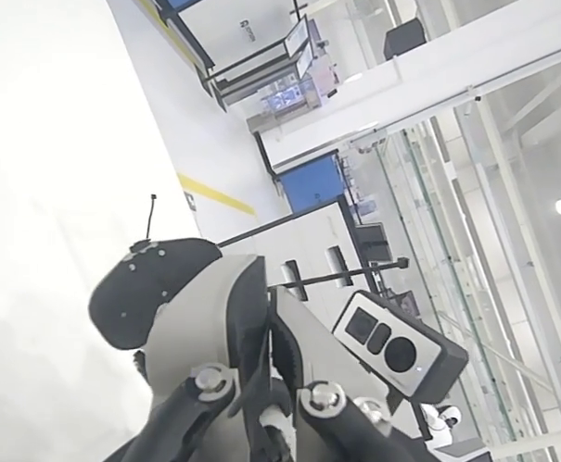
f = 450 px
Comparing point (555,134) with point (481,371), the object at greater depth is point (481,371).
Point (529,401) lies at roughly 4.53 metres from the camera.
The straight-line distance between point (352,36) and point (555,134) is 2.40 metres.
The depth of point (490,290) is 4.78 metres.
The depth of point (352,36) is 5.09 metres.
